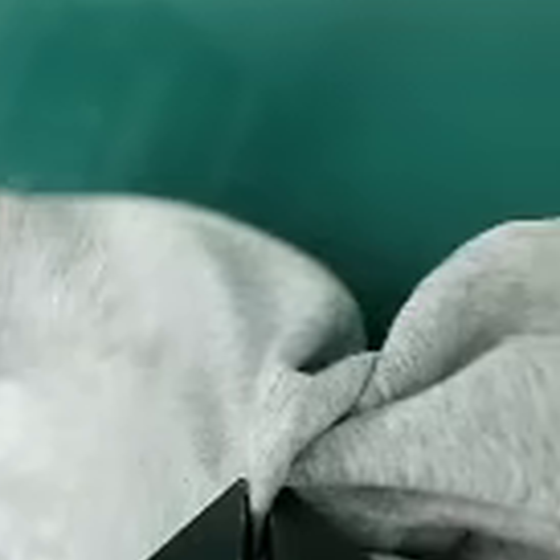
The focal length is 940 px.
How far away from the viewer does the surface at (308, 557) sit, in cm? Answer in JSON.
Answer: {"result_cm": 13}
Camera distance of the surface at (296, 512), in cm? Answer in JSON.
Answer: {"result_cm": 14}
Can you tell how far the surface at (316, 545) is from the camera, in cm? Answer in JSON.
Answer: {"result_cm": 13}
